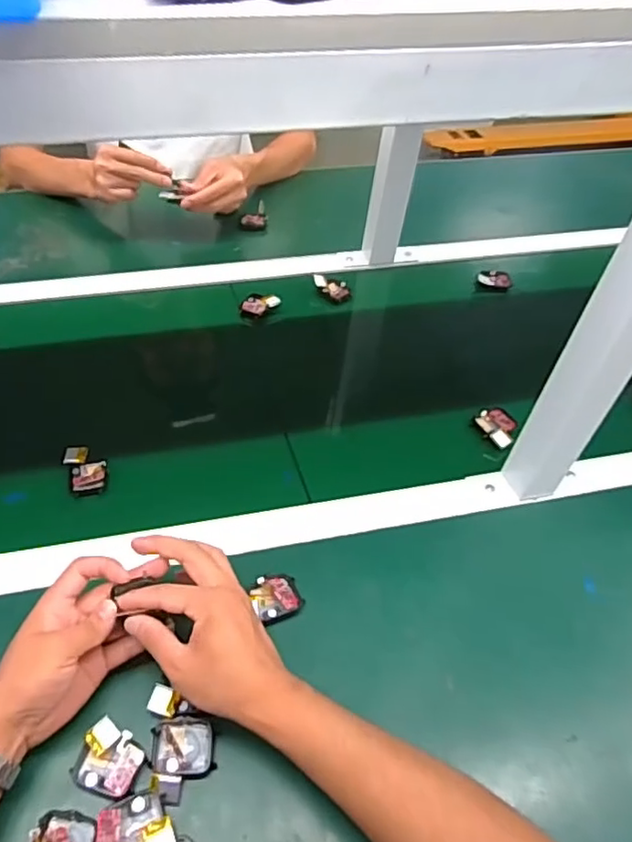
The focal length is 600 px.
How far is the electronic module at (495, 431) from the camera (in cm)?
67.6
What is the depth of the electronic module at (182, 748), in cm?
44.7
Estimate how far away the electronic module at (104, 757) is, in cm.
43.4
